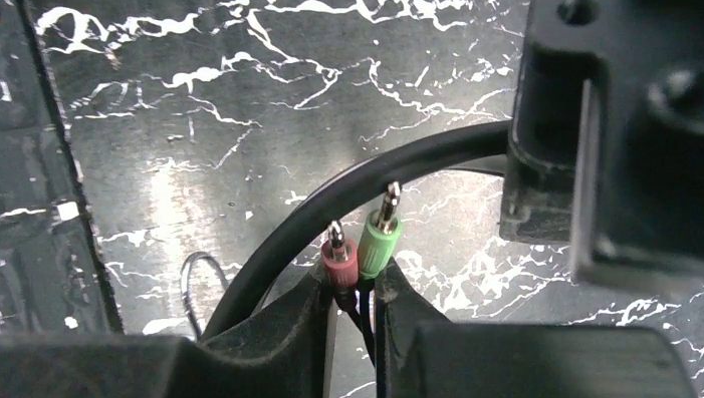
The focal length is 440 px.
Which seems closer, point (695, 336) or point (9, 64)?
point (9, 64)

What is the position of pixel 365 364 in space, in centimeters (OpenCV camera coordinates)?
(1.0, 12.9, 33.6)

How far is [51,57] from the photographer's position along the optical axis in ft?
0.914

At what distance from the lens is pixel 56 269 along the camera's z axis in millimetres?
294

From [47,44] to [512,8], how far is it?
1.039ft

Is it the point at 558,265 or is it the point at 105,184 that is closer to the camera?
the point at 105,184

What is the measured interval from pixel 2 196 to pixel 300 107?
0.196 meters

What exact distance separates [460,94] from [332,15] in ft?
0.357

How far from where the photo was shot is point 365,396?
0.339 metres

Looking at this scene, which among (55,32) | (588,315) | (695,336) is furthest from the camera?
(695,336)

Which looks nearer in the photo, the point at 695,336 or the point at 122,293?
the point at 122,293

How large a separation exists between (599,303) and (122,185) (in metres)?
0.391

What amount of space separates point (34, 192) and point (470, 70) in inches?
12.16

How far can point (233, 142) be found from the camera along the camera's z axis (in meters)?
0.302

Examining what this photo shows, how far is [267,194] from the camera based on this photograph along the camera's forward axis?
31.0 centimetres

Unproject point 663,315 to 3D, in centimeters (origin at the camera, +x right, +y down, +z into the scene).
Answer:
(29.1, 10.9, 38.4)

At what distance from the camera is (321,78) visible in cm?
30.8

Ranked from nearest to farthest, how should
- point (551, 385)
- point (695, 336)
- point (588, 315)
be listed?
point (551, 385) → point (588, 315) → point (695, 336)

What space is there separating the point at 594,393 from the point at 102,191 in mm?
317

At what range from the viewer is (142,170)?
11.58 inches

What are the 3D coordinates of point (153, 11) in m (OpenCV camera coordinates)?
(-0.126, -0.119, 0.285)

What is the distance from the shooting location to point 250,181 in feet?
1.007

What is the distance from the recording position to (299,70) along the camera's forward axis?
1.001 feet
